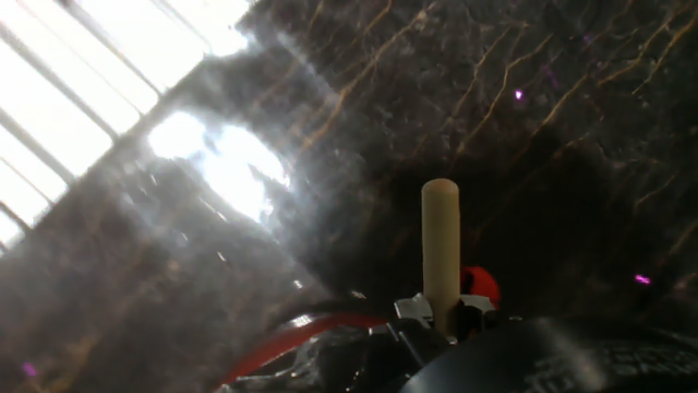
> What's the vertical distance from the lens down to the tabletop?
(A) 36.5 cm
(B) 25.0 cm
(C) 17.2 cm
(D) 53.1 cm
(A) 36.5 cm
